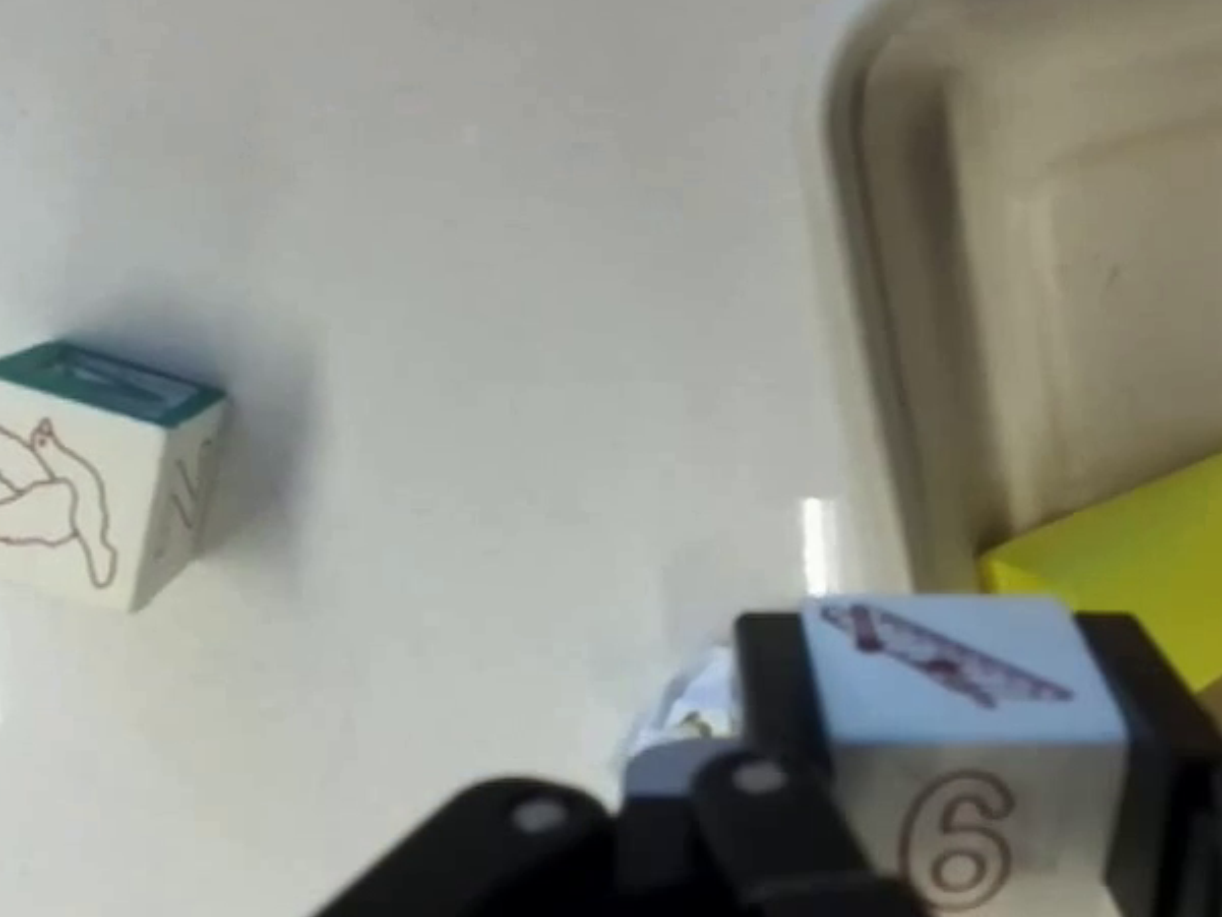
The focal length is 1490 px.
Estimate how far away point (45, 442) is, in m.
0.215
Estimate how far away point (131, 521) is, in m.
0.219
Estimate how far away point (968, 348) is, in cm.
23.8
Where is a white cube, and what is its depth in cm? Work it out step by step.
Position in the image: (86, 436)
Edges: (47, 591), (110, 359)
Apparent span = sqrt((110 - 47)**2 + (591 - 359)**2) = 240 px
Actual span ~ 3.7 cm
Depth = focal length * actual span / apparent span = 1490 * 3.7 / 240 = 23.0 cm
